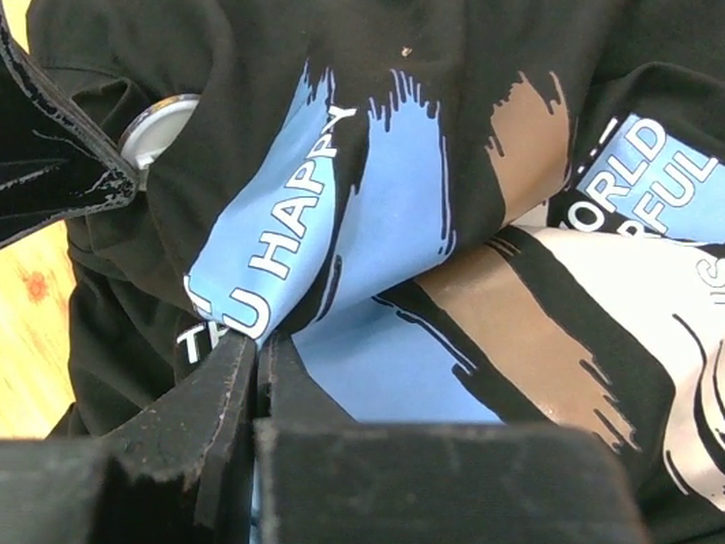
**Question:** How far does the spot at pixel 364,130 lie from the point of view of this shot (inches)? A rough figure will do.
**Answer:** Approx. 6 inches

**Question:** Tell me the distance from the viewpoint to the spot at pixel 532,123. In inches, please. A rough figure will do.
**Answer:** Approx. 8 inches

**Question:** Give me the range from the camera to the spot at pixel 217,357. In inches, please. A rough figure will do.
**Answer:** Approx. 4 inches

